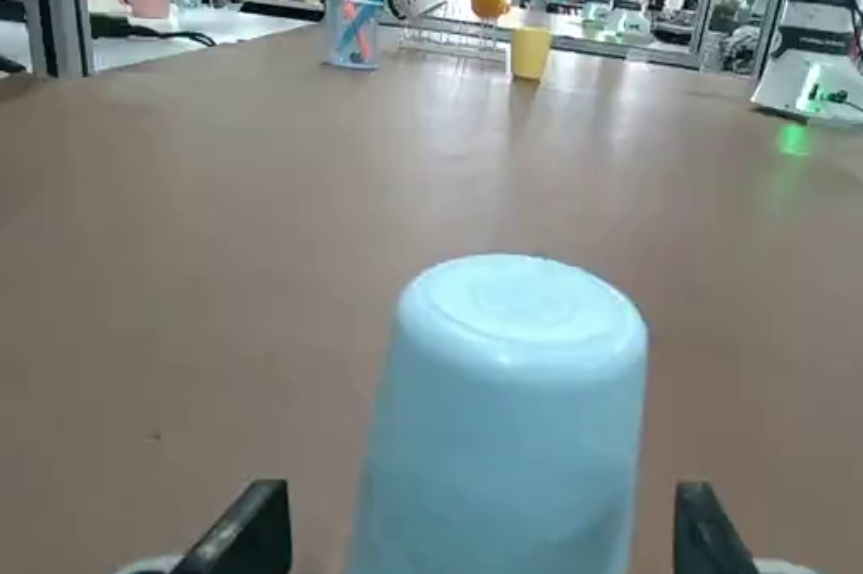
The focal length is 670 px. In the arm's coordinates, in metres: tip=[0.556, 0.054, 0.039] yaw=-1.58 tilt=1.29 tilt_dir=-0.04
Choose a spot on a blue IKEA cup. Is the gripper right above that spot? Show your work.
Blue IKEA cup: pixel (499, 456)
Spot straight below the gripper: (486, 492)
Error right in the image ≈ 0.002 m
Error up in the image ≈ -0.016 m (measured parallel to the ground, though from here the point appears above the landing spot)
Image right, in the arm's axes = (cos(yaw), sin(yaw)) = (cos(-1.58), sin(-1.58)) = (-0.009, -1.000)
Image up, in the arm's axes = (-sin(yaw), cos(yaw)) = (1.000, -0.009)
Move = error right × image right + error up × image up = 0.002 × (-0.009, -1.000) + (-0.016) × (1.000, -0.009) = (-0.016, -0.002) m
Goal = tip + move = (0.556, 0.054) + (-0.016, -0.002) = (0.540, 0.052) m
Distance to move = √((-0.016)² + (-0.002)²) = 0.016 m
Lined up (within 0.02 m)? 0.016 < 0.02, so yes
